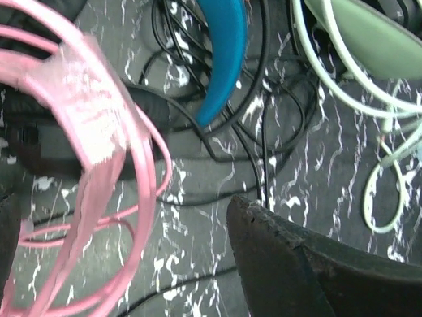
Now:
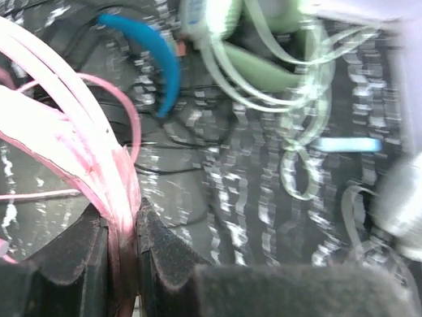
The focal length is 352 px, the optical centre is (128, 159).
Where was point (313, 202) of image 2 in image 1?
[394, 234]
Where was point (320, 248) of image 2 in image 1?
hidden
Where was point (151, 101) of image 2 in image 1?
[185, 79]
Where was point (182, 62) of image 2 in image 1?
[248, 12]
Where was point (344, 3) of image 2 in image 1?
out of view
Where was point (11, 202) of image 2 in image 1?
out of view
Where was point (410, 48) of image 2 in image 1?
out of view
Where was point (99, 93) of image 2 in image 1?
hidden
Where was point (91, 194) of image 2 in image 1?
moved
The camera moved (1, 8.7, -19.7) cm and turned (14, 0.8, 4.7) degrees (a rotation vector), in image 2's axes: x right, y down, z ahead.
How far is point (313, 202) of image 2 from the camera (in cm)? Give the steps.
Same point in image 1: (394, 234)
Lens distortion: too large to triangulate
Estimated depth ~ 57.1 cm
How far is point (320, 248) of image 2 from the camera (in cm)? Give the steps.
Same point in image 1: hidden, so can't triangulate
Estimated depth ~ 56.0 cm
